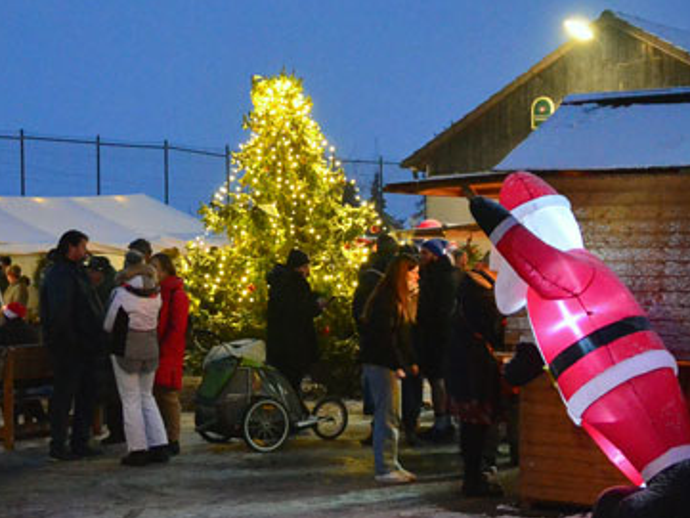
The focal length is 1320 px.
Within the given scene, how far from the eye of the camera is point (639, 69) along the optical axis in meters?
31.8

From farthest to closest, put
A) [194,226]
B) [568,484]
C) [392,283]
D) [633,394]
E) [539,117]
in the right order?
[539,117], [194,226], [392,283], [568,484], [633,394]

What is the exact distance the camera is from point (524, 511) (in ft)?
29.1

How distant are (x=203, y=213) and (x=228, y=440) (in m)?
5.23

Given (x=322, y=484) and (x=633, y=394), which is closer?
(x=633, y=394)

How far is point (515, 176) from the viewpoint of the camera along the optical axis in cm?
676

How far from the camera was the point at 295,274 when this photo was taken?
13.2 metres

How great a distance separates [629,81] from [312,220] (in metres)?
17.4

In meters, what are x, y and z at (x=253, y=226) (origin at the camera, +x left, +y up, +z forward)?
(1.14, 0.40, 16.38)

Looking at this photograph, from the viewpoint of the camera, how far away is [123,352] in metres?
10.9

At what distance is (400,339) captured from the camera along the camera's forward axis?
10.3 metres

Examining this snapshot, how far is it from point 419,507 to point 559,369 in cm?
325

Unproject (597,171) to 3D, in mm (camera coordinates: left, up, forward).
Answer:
(-1564, 547, 8293)

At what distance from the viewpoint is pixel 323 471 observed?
35.0 ft

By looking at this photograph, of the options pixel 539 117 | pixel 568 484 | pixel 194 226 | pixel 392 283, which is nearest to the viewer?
pixel 568 484

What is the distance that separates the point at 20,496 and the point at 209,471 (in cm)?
171

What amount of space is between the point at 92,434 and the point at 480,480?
506cm

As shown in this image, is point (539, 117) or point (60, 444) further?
point (539, 117)

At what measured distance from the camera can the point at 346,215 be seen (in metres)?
16.8

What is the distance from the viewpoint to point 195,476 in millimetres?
10394

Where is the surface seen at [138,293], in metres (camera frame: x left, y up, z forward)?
(1.73, -0.29, 10.97)

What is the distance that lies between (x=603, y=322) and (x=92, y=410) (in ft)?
23.5

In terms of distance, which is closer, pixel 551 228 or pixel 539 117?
pixel 551 228
